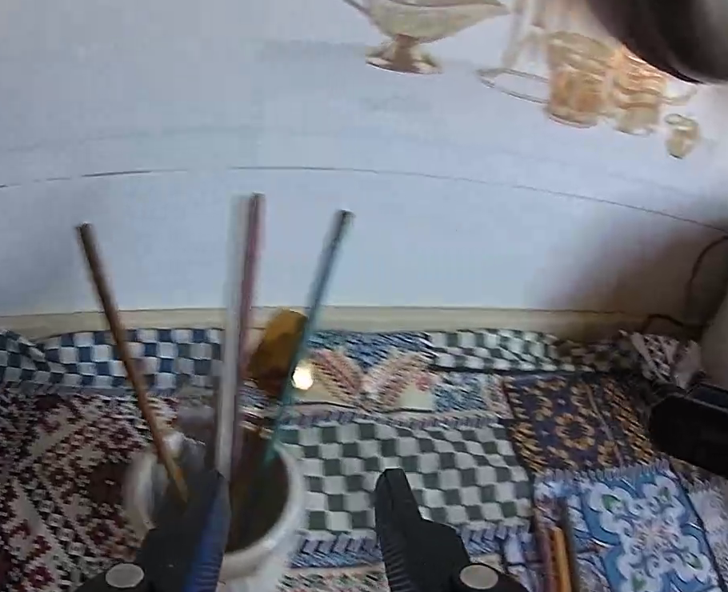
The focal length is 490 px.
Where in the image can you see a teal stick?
[310,322]

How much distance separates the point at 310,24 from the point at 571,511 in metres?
0.40

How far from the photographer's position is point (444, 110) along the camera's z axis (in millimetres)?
340

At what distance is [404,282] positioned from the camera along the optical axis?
0.43 meters

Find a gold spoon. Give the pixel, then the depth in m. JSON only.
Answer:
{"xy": [274, 346], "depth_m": 0.251}

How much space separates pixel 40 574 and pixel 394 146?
0.39m

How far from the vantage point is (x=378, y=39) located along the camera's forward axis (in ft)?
0.98

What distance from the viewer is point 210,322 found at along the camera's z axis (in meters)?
0.40

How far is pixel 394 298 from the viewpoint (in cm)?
43.9

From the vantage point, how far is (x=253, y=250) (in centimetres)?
25.3

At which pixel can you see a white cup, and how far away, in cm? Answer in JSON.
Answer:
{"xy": [258, 550], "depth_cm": 19.8}

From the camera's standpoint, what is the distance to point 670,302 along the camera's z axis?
0.51m

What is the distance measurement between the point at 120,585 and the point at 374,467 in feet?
0.97

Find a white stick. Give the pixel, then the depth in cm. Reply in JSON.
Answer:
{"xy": [228, 392], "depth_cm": 24.7}

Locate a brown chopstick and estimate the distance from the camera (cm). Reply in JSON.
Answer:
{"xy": [120, 335], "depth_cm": 22.8}

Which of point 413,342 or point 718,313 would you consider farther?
point 718,313

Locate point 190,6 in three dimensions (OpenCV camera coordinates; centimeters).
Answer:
(-10.1, -18.7, 25.9)

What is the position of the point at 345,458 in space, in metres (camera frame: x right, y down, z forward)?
(-0.013, 0.120, 0.353)

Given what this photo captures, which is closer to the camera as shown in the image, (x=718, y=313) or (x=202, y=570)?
(x=202, y=570)

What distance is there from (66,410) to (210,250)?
0.18m

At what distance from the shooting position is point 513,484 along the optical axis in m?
0.35

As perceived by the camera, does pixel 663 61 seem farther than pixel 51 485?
Yes
